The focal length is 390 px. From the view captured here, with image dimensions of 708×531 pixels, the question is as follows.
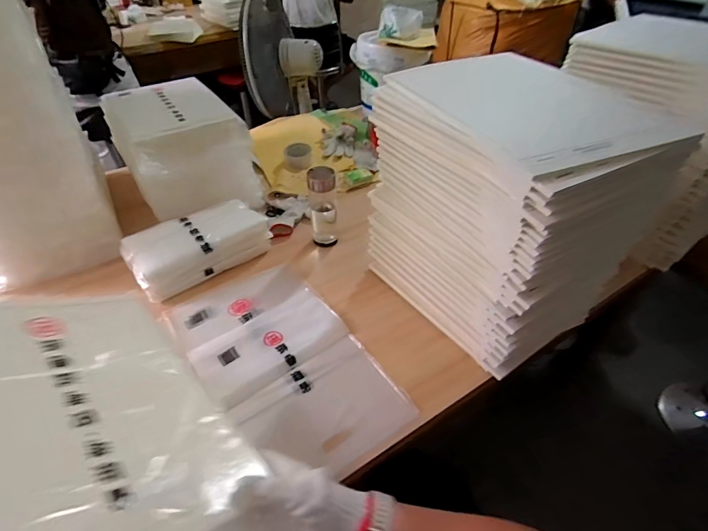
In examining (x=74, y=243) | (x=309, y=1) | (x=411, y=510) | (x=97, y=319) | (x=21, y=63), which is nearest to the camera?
(x=411, y=510)

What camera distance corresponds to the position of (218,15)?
7.904 ft

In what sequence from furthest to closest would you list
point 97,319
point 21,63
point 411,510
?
point 21,63 → point 97,319 → point 411,510

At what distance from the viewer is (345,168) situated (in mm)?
1247

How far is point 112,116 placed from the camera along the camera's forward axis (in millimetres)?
1067

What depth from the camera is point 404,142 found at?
66.0 centimetres

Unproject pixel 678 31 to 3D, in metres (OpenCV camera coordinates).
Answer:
(0.670, -0.482, 0.854)

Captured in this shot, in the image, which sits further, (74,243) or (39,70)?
(74,243)

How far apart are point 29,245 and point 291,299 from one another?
1.899ft

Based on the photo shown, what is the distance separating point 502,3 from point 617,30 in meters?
1.259

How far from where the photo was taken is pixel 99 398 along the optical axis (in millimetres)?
403

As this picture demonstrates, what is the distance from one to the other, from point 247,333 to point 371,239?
32.6 centimetres

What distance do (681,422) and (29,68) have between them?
1957 millimetres

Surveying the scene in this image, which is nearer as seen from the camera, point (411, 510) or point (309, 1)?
point (411, 510)

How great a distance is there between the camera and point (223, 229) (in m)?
0.894

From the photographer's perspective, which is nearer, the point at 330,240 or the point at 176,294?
the point at 176,294

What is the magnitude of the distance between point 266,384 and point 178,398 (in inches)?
9.90

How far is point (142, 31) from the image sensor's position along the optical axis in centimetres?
211.5

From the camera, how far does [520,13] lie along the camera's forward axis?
6.314 feet

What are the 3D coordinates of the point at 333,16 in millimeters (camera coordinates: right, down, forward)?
(-115, -1387, 2287)

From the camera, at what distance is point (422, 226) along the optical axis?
0.703 meters

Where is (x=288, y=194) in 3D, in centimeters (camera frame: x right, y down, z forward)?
(-18.8, -19.9, 112.7)

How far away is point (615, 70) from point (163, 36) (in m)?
2.225
